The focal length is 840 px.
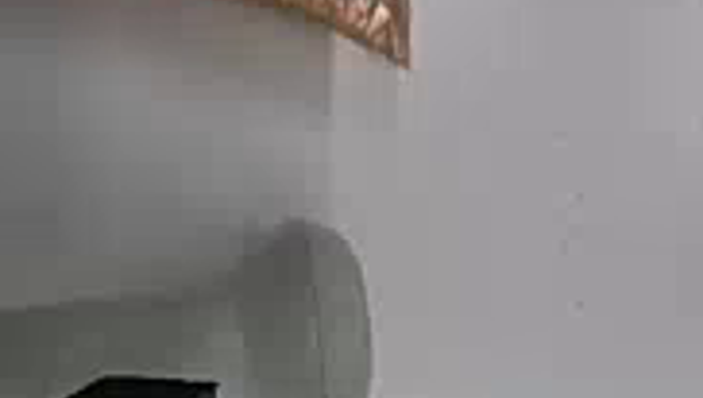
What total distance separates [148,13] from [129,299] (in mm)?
101

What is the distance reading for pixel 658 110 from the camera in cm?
48.7

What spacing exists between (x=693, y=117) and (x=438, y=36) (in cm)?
21.2

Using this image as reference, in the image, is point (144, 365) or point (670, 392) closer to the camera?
point (144, 365)

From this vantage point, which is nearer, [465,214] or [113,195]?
[113,195]

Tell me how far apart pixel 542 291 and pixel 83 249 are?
21.0 centimetres

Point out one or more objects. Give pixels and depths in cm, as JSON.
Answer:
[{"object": "scanner", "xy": [307, 326], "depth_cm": 32.3}]

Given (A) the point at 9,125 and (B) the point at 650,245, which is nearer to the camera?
(A) the point at 9,125

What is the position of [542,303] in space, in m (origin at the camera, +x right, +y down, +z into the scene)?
(0.092, 0.050, 0.397)

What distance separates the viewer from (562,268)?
0.411m

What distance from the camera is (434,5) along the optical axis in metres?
0.396

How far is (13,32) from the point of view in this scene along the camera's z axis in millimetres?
286

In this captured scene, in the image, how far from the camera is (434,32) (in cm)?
39.2

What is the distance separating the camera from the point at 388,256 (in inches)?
13.86

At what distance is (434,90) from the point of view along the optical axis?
385 millimetres

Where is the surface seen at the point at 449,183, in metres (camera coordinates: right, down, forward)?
(0.045, -0.007, 0.379)

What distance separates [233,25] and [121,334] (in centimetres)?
12.1

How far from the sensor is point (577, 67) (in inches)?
17.70
